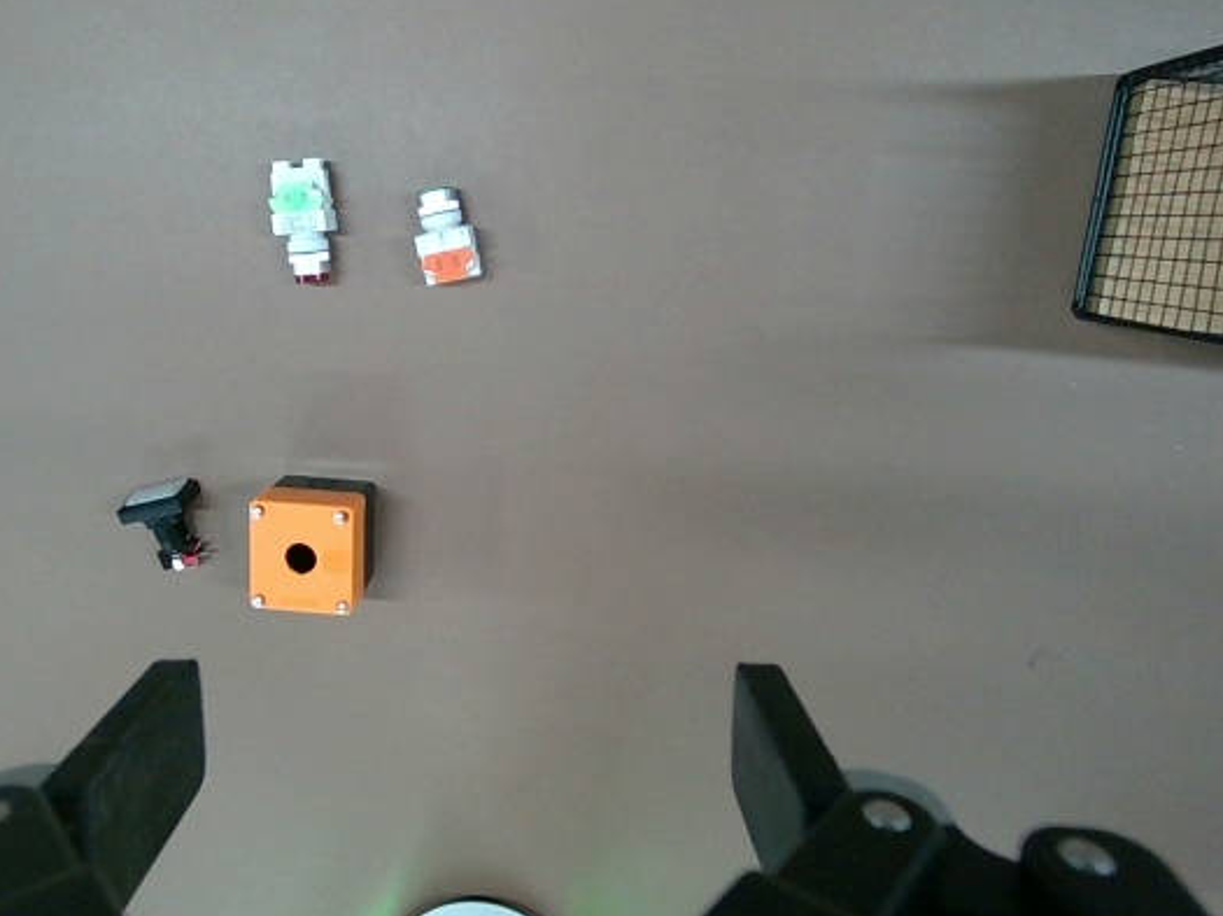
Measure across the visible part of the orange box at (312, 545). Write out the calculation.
Actual size ~ 8.1 cm
Opposite edges: (249, 543), (370, 547)
Size in the image = sqrt((370 - 249)**2 + (547 - 543)**2) = 121 px
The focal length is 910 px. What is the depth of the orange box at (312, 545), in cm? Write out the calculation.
Distance from the camera = focal length * actual size / size in the image = 910 * 8.1 / 121 = 60.9 cm
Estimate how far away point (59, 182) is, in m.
0.641
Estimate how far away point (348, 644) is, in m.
0.683
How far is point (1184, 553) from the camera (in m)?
0.622
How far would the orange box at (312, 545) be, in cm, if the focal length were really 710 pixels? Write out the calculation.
Distance from the camera = focal length * actual size / size in the image = 710 * 8.1 / 121 = 47.5 cm
